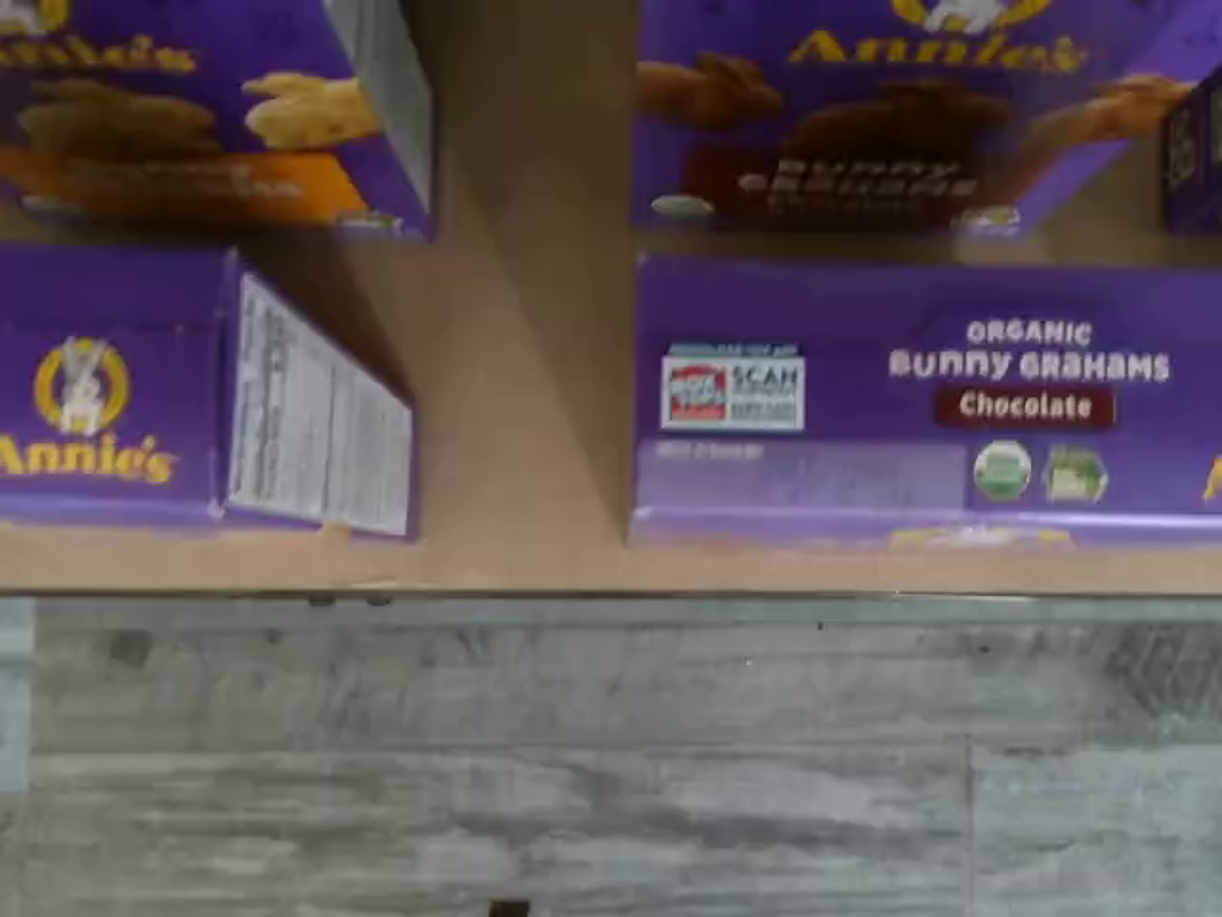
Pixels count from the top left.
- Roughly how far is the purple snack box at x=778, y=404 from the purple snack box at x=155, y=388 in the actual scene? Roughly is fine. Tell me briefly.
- Roughly 0.11m.
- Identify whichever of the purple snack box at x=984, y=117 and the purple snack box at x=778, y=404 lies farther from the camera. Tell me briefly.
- It's the purple snack box at x=984, y=117.
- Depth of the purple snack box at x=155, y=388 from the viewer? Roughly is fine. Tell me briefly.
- 0.20m, roughly.
